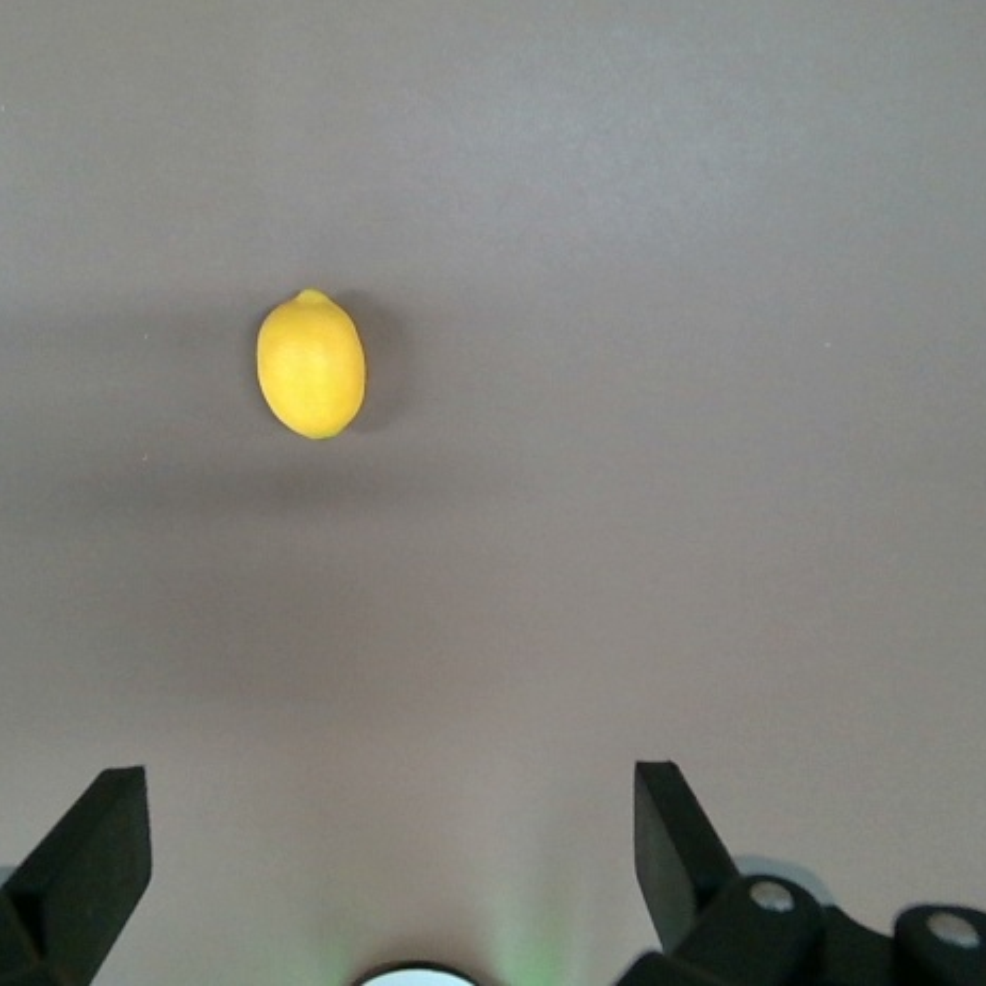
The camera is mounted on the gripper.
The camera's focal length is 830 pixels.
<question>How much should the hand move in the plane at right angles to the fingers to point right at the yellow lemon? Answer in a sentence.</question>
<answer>Correction is 6.6 cm to the left and 9.3 cm up.</answer>
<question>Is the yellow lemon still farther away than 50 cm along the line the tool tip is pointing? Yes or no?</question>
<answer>No.</answer>
